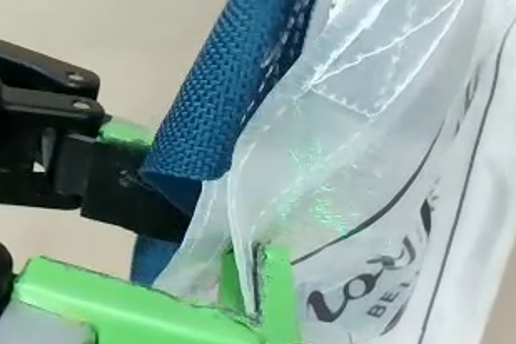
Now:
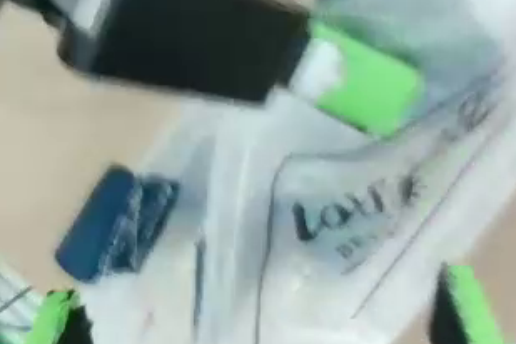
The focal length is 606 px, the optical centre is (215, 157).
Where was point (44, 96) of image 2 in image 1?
hidden
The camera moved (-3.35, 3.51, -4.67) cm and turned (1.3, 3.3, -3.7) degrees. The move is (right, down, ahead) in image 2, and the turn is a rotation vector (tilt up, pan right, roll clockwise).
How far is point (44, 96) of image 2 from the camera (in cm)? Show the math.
Same point in image 1: hidden, so can't triangulate
Depth by eye ≈ 52.7 cm
